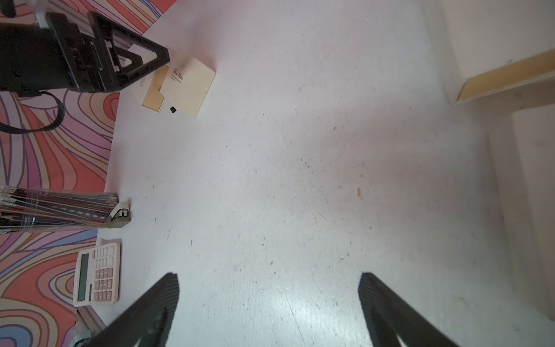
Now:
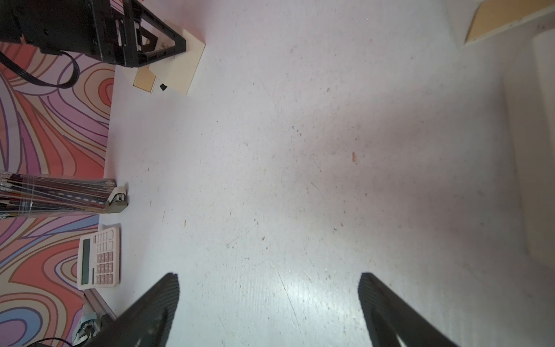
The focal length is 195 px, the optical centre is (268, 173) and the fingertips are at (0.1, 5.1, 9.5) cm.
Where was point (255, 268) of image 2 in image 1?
[263, 292]
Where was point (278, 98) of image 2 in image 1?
[287, 130]
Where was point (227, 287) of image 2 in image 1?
[234, 310]
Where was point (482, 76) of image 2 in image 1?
[471, 131]
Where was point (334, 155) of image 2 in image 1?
[341, 189]
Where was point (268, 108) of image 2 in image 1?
[277, 139]
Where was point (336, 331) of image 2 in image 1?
out of view
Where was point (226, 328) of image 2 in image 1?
out of view
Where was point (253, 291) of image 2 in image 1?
[261, 315]
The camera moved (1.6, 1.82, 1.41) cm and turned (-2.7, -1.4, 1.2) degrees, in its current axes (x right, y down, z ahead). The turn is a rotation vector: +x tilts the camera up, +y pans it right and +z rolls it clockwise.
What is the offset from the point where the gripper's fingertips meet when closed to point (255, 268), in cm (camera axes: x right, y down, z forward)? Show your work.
In image 1: (263, 292)
Lens distortion: small
Corrected for the turn = (263, 292) rotated by (2.7, 1.4, -1.2) degrees = (270, 280)
Shift in x = 270 − 255 = 15 px
Pixels from centre = 270 − 268 = 2 px
Depth = (focal length × move right − pixels from centre × move ahead) ÷ shift = (195 × 1.6 − 2 × 1.41) ÷ 15 = (312 − 2.82) ÷ 15 = 309.18 ÷ 15 = 20.6 cm
Right of the camera ≈ -1.4 cm
Down from the camera ≈ 9.4 cm
From the fingertips = (right, down, depth) − fingertips = (-1.4, 9.4, 20.6) − (0.1, 5.1, 9.5) = (-1.5, 4.3, 11.1) cm
Between the fingers? no
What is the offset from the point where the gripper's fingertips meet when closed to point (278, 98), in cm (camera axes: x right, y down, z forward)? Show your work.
In image 1: (287, 130)
Lens distortion: small, but non-square pixels can throw off triangulation
Estimated depth ≈ 21.2 cm
Right of the camera ≈ 1.1 cm
Down from the camera ≈ -7.6 cm
From the fingertips = (right, down, depth) − fingertips = (1.1, -7.6, 21.2) − (0.1, 5.1, 9.5) = (1.0, -12.7, 11.7) cm
Between the fingers? no
